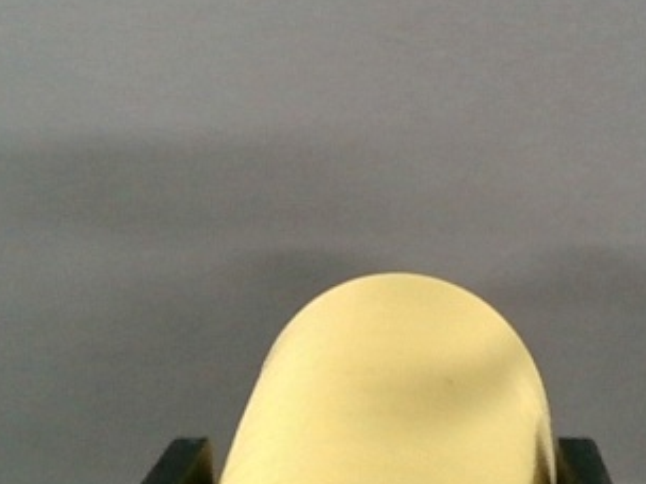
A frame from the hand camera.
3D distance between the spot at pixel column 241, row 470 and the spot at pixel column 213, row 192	14.7 cm.
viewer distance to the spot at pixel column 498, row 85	24.4 cm.
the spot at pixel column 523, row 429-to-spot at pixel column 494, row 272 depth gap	11.9 cm.
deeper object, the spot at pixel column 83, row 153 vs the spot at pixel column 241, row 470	The spot at pixel column 83, row 153.
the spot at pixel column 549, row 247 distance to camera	25.5 cm.
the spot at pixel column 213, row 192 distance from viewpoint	27.2 cm.
